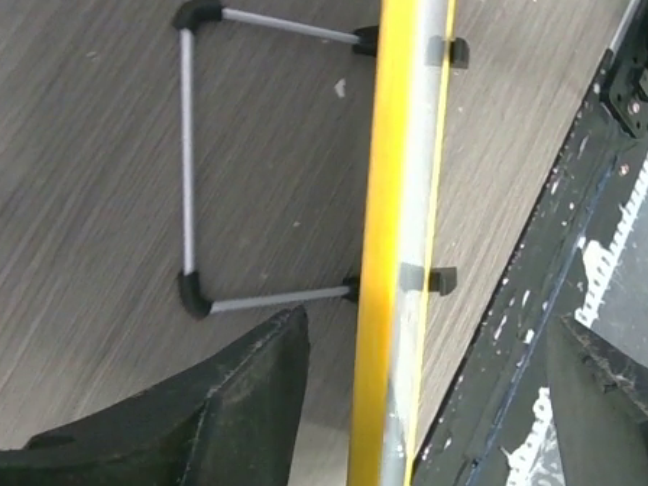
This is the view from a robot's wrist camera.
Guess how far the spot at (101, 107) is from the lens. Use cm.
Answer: Approximately 30.5 centimetres.
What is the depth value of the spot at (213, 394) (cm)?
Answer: Around 9.4 centimetres.
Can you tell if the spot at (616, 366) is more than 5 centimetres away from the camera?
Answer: Yes.
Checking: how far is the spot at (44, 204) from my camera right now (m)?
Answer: Roughly 0.299 metres from the viewpoint.
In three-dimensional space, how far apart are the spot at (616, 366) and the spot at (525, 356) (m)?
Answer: About 0.414 metres, straight-line.
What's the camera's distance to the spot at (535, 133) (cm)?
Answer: Its depth is about 46.2 centimetres.
